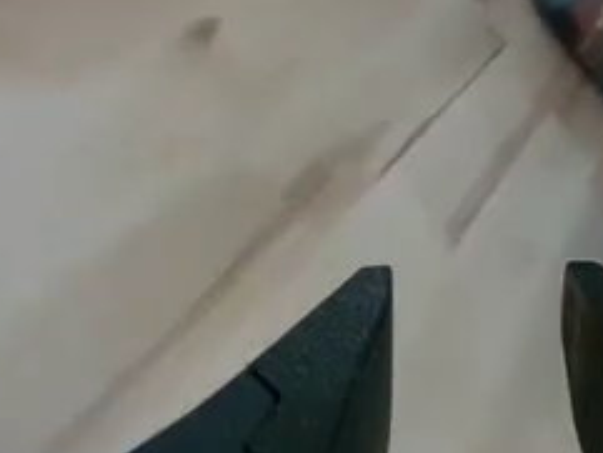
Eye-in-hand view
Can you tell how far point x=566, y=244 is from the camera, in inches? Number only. 15.7
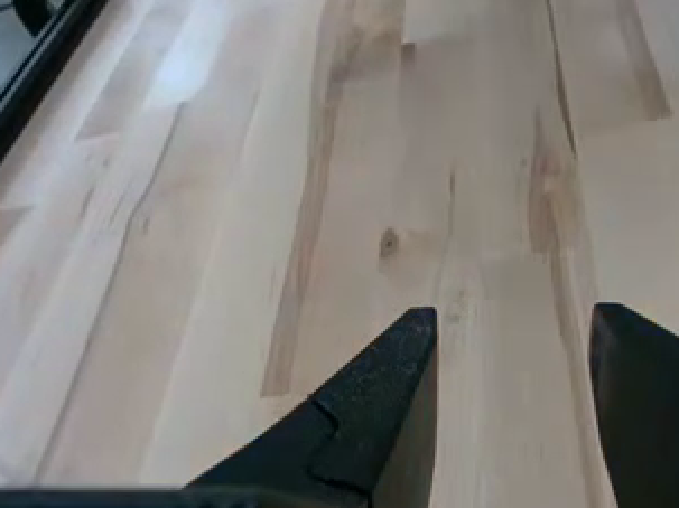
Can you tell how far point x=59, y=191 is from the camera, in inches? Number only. 17.7
